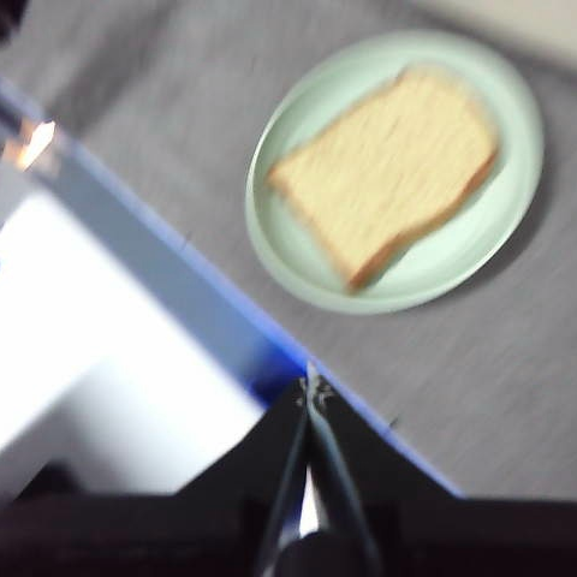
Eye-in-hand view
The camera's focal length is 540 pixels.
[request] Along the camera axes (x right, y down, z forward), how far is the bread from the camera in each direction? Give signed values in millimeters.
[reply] (57, -83, 377)
